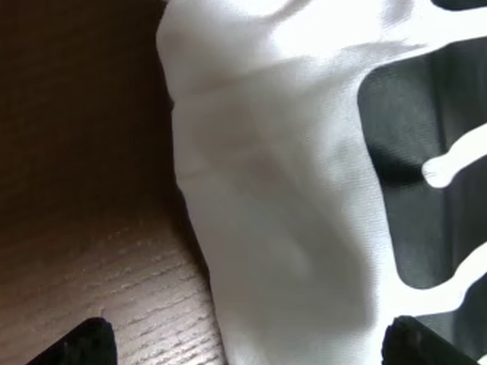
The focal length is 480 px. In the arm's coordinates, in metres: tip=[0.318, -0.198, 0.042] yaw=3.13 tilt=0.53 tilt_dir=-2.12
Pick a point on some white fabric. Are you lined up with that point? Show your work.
White fabric: at (274, 35)
Where the gripper would land: (208, 294)
Gap right in the image ≈ 0.006 m
Gap up in the image ≈ 0.063 m
Image right, in the arm's axes = (cos(yaw), sin(yaw)) = (cos(3.13), sin(3.13)) = (-1.000, 0.012)
Image up, in the arm's axes = (-sin(yaw), cos(yaw)) = (-0.012, -1.000)
Move = gap right × image right + gap up × image up = 0.006 × (-1.000, 0.012) + 0.063 × (-0.012, -1.000) = (-0.007, -0.063) m
Target = tip + move = (0.318, -0.198) + (-0.007, -0.063) = (0.311, -0.261) m
Distance to move = √((-0.007)² + (-0.063)²) = 0.063 m
Lined up (within 0.02 m)? 0.063 ≥ 0.02, so no
